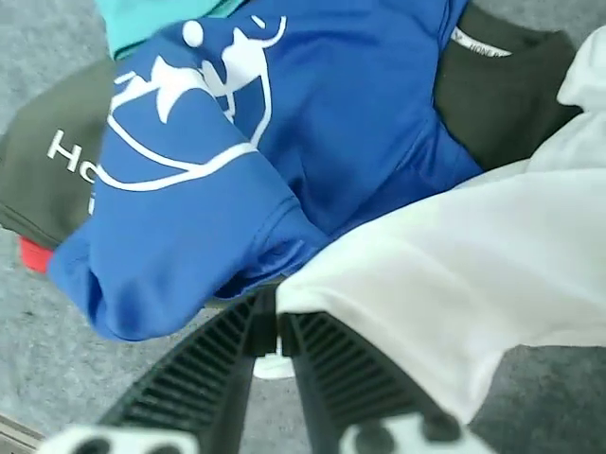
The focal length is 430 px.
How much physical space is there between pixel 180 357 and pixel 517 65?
0.235 m

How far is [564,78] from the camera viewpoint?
0.232 meters

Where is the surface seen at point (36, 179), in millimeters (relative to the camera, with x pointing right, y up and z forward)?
(-159, 29, 257)

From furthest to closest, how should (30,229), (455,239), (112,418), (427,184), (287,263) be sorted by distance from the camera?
1. (30,229)
2. (427,184)
3. (287,263)
4. (455,239)
5. (112,418)

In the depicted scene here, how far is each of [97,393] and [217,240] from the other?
7.69 inches

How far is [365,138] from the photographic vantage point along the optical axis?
8.87 inches

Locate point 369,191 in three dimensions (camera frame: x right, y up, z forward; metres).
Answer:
(0.036, 0.019, 0.224)

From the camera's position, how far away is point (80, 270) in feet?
0.735

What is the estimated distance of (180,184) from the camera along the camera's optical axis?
17.8cm

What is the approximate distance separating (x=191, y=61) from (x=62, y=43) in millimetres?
175

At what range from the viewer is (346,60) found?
0.225 metres

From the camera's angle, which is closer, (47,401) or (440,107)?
(440,107)

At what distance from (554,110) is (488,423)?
0.585 ft

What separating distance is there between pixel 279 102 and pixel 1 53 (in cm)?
25.0

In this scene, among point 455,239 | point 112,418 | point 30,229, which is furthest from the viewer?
point 30,229

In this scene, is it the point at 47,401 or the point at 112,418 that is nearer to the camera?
the point at 112,418

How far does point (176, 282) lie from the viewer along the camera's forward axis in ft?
0.626

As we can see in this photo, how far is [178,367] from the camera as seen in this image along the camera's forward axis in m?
0.095

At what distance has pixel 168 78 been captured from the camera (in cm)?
18.9

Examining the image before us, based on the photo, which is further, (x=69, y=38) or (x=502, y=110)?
(x=69, y=38)

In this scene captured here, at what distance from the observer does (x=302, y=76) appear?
223 mm

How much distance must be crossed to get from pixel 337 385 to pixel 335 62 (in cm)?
18.0

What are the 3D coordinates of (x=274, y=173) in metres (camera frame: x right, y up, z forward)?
(-0.011, 0.023, 0.177)
